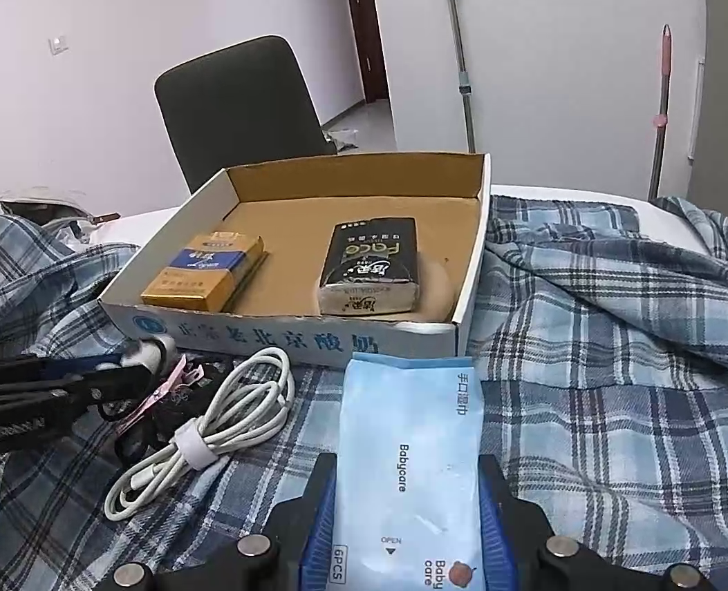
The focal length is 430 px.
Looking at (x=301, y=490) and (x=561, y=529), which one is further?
(x=301, y=490)

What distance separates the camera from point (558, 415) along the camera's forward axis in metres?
0.170

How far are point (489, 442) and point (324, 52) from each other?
369.8cm

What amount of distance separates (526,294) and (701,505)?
0.154 meters

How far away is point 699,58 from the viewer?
2.518ft

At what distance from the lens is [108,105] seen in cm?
154.7

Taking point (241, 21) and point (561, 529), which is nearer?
point (561, 529)

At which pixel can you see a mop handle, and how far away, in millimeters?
(455,33), 1035 millimeters

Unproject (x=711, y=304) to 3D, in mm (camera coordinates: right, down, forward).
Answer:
(171, -2, 159)

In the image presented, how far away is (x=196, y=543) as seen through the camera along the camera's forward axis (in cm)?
15.0

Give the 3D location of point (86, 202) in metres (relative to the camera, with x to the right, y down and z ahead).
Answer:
(-1.216, -0.449, 1.551)

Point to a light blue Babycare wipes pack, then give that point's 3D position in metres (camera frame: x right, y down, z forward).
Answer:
(407, 476), at (0.011, 0.047, 0.104)

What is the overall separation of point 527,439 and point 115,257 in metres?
0.331

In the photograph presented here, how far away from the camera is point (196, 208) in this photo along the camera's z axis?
0.342 metres

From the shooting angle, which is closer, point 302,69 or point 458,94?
point 458,94

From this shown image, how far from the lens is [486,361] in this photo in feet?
0.666

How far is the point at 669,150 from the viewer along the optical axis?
982mm

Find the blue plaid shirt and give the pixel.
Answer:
[680,379]

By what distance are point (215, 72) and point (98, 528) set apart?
3.169 ft

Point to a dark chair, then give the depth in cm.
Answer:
[245, 103], 92.8 cm

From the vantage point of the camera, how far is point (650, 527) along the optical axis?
0.354 feet
